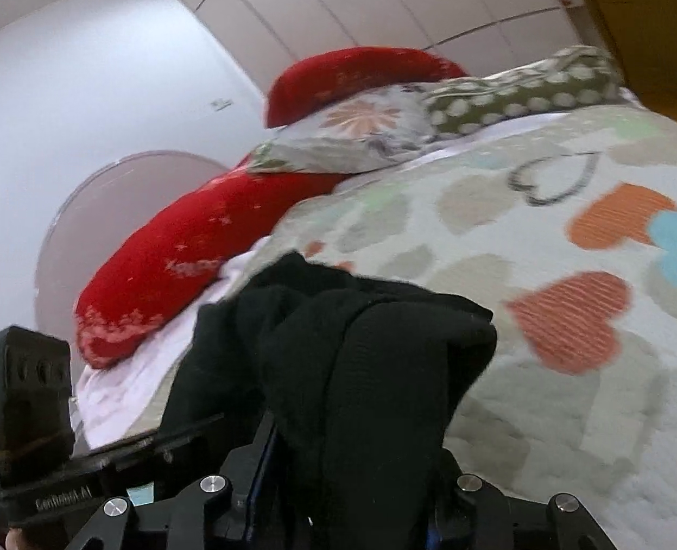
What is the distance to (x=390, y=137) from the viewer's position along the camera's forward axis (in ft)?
2.203

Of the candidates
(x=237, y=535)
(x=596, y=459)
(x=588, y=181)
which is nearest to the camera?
(x=237, y=535)

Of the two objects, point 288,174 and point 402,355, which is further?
point 288,174

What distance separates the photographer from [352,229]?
497 millimetres

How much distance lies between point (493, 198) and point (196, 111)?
2.175m

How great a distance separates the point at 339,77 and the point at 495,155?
1.658 ft

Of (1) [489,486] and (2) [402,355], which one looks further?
(2) [402,355]

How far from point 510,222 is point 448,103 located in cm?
39.6

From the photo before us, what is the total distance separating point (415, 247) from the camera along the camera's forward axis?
1.205ft

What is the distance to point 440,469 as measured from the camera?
0.239 feet

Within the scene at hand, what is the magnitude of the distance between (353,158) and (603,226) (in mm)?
562

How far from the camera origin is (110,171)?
142.4cm

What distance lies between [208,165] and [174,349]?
1523 millimetres

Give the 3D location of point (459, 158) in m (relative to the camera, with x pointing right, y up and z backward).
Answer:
(0.198, 0.200, -0.507)

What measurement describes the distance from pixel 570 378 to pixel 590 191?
0.213 metres

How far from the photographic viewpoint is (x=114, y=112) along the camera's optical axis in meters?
1.539

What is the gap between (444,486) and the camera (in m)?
0.068

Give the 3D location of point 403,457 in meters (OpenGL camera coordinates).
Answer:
(0.017, -0.045, -0.073)

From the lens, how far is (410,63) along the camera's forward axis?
78.5 centimetres

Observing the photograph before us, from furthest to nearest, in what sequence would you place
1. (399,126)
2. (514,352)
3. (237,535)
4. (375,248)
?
(399,126) → (375,248) → (514,352) → (237,535)

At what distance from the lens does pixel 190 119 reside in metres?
1.879

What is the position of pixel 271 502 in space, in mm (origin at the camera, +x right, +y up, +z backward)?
(-19, -62, -75)

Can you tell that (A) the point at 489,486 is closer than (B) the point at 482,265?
Yes
